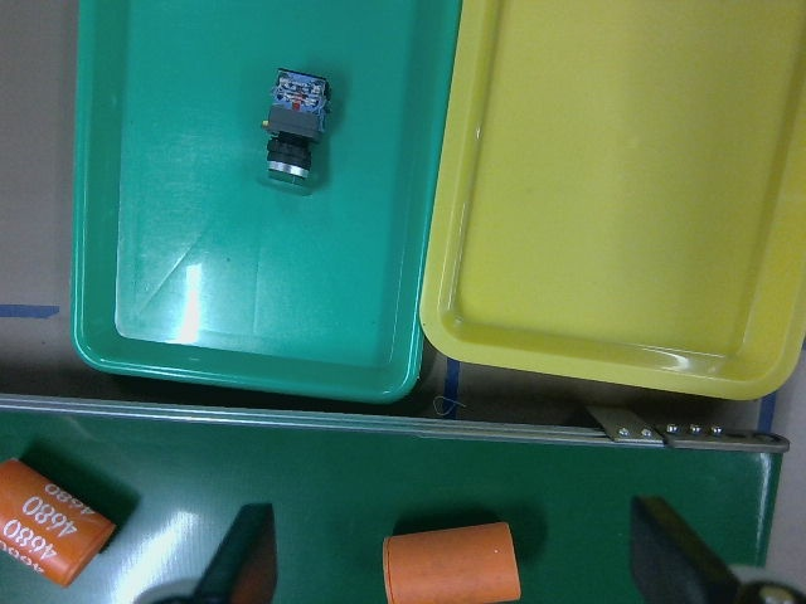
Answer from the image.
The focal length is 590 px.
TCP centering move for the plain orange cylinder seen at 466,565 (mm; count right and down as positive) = (+24, +125)
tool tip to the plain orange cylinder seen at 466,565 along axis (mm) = 189
